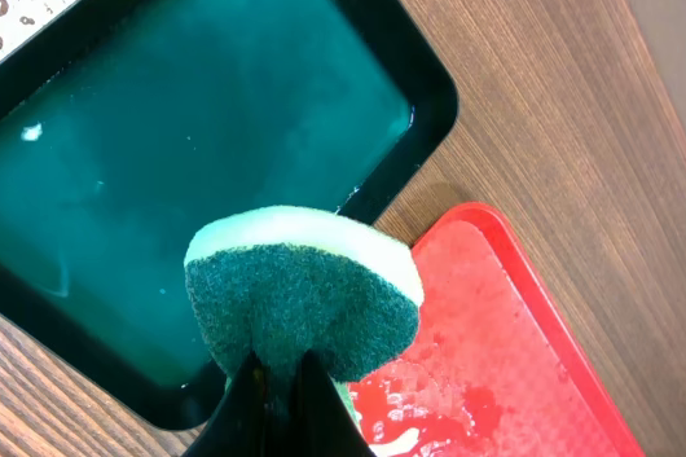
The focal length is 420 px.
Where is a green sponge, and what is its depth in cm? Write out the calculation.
Position in the image: (304, 284)
Opposite edges: (198, 322), (414, 268)
Apparent span = √((414 - 198)² + (322 - 268)²) = 223 px
Physical span ≈ 4.4 cm
Distance from the camera = focal length × physical span / apparent span = 420 × 4.4 / 223 = 8.3 cm
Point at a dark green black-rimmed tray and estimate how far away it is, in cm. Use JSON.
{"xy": [189, 106], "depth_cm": 24.5}
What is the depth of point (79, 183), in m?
0.225
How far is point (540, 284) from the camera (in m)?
0.345
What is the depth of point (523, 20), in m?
0.348
